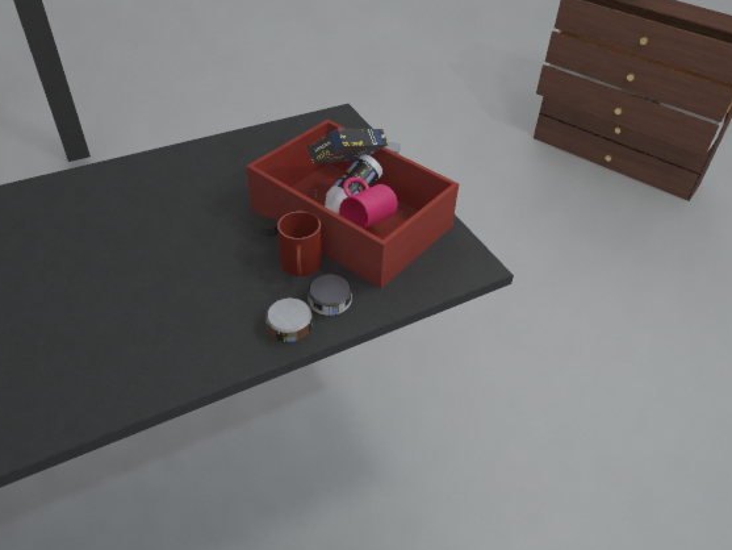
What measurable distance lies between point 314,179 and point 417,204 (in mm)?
264

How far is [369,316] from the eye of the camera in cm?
124.6

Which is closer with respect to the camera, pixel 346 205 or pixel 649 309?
pixel 346 205

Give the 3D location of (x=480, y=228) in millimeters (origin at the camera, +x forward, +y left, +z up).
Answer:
(2444, -440, 180)

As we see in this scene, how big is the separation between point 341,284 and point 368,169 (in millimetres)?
287

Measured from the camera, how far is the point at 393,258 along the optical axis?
1278mm

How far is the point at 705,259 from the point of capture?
235.7 centimetres

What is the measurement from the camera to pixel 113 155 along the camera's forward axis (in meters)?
2.701

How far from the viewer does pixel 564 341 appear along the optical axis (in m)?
2.062

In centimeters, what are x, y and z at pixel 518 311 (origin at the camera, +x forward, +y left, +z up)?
(214.8, -51.3, -12.0)

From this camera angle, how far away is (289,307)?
1210 mm

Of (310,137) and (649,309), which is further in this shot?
(649,309)

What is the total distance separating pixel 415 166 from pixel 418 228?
0.571ft

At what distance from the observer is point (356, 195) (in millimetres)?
1307

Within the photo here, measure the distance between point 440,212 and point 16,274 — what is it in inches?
34.26

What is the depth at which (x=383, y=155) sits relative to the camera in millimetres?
1452

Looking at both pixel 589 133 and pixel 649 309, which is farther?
pixel 589 133
